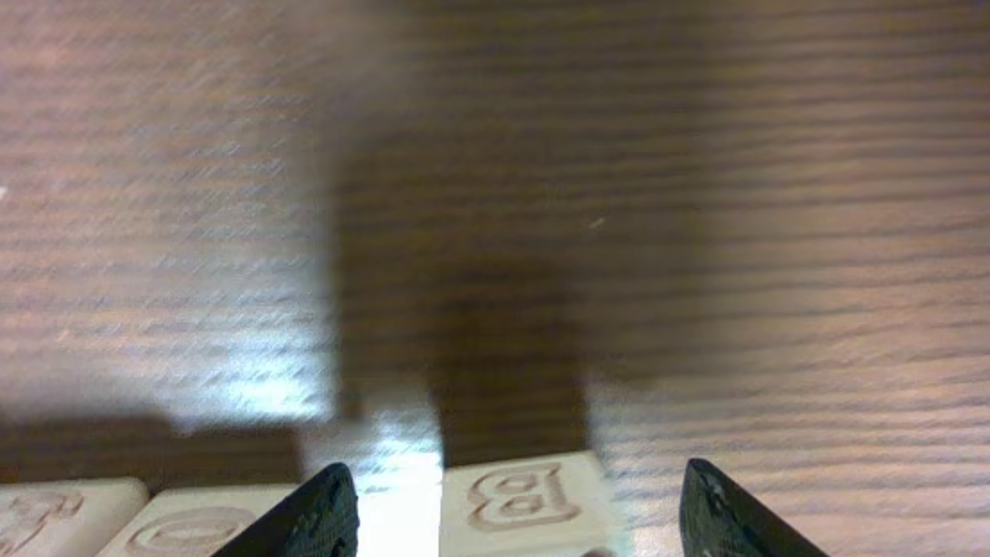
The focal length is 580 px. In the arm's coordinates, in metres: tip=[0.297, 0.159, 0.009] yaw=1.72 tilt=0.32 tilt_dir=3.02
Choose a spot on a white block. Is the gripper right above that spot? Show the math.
White block: pixel (536, 556)
Going straight down, the gripper lands at: (507, 513)
Error right in the picture ~ 0.004 m
Error up in the picture ~ -0.004 m
Picture right, in the arm's axes = (cos(yaw), sin(yaw)) = (cos(1.72), sin(1.72)) = (-0.149, 0.989)
Picture up, in the arm's axes = (-sin(yaw), cos(yaw)) = (-0.989, -0.149)
Move = error right * picture right + error up * picture up = 0.004 * (-0.149, 0.989) + (-0.004) * (-0.989, -0.149) = (0.003, 0.005) m
New position = tip + move = (0.297, 0.159) + (0.003, 0.005) = (0.300, 0.164) m
Distance to move = sqrt(0.003**2 + 0.005**2) = 0.006 m
Lined up (within 0.02 m)? 0.006 < 0.02, so yes
